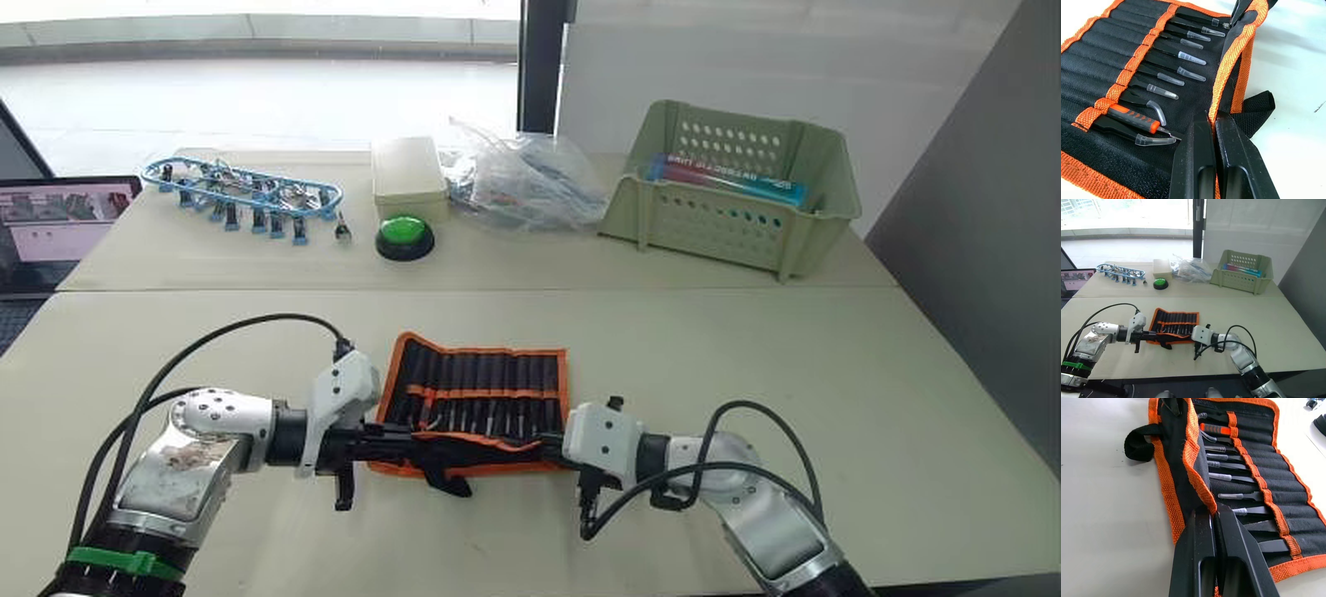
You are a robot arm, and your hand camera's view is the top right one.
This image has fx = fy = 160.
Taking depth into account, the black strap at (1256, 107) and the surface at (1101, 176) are 4.7 in apart.
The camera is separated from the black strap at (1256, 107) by 5.2 in.
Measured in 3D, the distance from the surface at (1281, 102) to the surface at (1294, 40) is 4.0 in.
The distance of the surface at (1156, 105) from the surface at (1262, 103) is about 3.4 in.
